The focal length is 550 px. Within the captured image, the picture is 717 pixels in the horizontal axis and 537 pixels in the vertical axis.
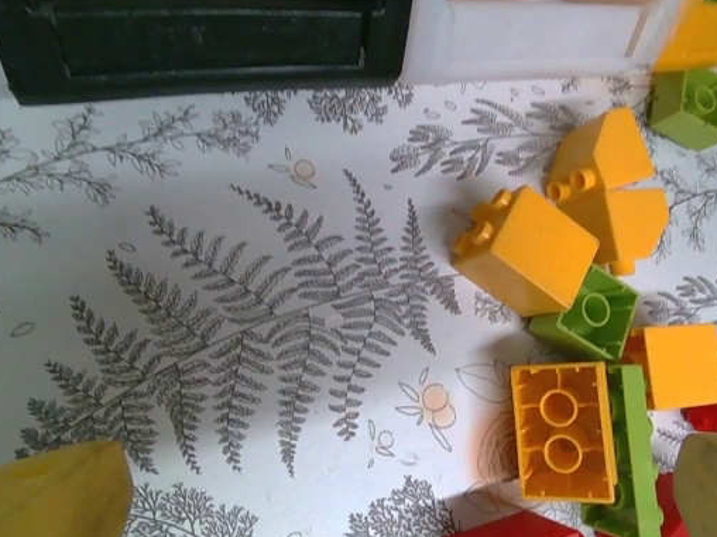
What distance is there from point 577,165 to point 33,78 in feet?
0.633

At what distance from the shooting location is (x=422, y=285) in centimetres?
21.5

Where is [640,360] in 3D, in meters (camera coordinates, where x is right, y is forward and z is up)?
(0.109, 0.206, -0.035)

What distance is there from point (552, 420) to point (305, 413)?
88 millimetres

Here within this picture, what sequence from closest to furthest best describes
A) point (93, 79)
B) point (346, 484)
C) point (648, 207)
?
point (93, 79)
point (346, 484)
point (648, 207)

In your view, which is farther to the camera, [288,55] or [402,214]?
[402,214]

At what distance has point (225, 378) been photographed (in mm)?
189

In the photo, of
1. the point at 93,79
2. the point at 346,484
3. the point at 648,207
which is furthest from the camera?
the point at 648,207

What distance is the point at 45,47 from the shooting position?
155 mm

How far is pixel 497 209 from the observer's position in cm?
20.2

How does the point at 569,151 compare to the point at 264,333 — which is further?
the point at 569,151

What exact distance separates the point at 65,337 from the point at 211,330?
44 mm

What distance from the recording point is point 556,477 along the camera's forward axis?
194mm

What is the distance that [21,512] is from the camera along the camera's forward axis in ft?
0.235

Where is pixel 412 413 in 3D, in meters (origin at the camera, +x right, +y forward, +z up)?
(0.020, 0.205, -0.054)

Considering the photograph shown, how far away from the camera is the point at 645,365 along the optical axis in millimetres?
203

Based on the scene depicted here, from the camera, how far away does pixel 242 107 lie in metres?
0.207

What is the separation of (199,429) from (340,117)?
12.6 cm

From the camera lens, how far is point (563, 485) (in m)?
0.191

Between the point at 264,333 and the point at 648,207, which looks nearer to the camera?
the point at 264,333

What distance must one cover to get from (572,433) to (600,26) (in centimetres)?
15.9

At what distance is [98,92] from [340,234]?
9.2 centimetres

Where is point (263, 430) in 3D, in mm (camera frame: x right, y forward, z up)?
(-32, 189, -55)
